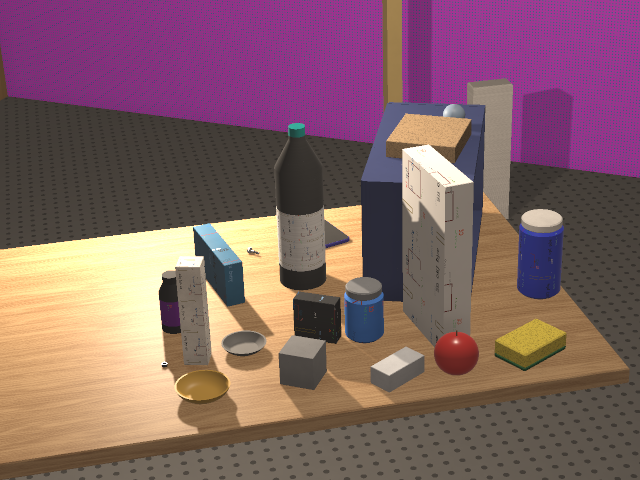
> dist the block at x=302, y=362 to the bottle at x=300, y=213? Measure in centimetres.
Around 35 centimetres.
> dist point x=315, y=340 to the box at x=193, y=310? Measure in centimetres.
Around 21 centimetres.
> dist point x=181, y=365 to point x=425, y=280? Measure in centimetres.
Around 44 centimetres.
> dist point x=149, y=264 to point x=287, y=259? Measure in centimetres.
Around 30 centimetres.
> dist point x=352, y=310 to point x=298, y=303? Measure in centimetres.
Around 9 centimetres.
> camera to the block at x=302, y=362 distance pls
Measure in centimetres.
It's about 210 centimetres away.
